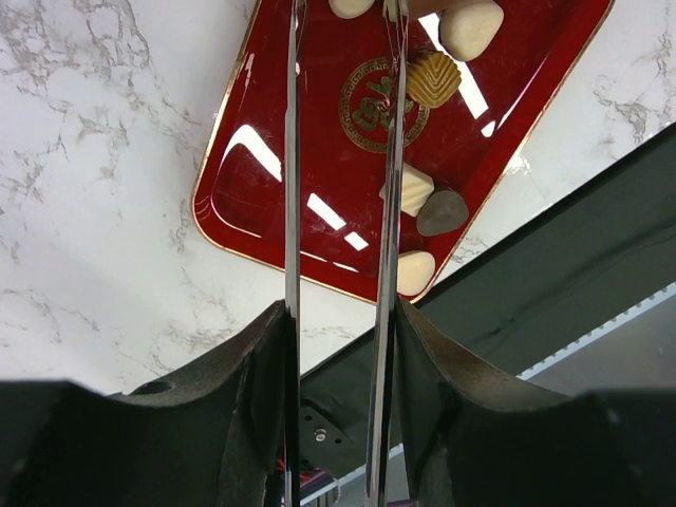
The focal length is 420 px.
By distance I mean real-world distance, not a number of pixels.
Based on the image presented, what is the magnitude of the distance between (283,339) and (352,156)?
16.4 centimetres

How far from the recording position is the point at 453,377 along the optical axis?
0.257ft

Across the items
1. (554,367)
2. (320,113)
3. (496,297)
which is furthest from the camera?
(554,367)

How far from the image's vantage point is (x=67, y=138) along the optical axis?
24.5 centimetres

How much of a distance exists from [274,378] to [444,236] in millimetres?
194

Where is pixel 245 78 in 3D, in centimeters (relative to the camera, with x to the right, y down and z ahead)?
(-5.5, -9.9, 23.0)

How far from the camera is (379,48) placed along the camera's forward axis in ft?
0.760

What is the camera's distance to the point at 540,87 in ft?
0.785

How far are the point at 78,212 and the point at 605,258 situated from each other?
0.371 meters

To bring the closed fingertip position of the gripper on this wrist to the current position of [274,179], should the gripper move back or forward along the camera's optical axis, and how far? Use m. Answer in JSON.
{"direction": "forward", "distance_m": 0.113}

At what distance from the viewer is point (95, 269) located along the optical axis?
0.939ft

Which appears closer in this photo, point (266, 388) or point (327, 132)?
point (266, 388)

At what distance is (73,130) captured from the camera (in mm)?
243

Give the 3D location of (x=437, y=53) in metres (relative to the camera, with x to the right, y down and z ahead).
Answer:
(0.051, -0.109, 0.222)

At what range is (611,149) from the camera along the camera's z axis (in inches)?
10.70

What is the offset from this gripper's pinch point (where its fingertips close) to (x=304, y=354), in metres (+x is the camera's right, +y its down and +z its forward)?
(-0.030, 0.061, 0.185)

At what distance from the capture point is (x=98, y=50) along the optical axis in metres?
0.224

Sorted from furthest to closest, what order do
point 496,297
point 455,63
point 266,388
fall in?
point 496,297, point 455,63, point 266,388

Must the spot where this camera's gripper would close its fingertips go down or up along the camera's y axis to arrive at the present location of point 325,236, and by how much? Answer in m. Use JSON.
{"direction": "up", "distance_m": 0.032}

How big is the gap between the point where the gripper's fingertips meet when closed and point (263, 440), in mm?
62

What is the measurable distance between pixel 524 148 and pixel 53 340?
0.366 meters

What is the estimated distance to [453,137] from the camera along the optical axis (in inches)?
10.18

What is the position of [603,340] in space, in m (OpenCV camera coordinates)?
(0.218, 0.072, 0.345)

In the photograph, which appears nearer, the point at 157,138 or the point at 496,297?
the point at 157,138

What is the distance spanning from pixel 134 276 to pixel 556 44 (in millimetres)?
306

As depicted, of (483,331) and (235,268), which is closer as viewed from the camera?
(235,268)

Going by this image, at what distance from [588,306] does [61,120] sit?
1.278 feet
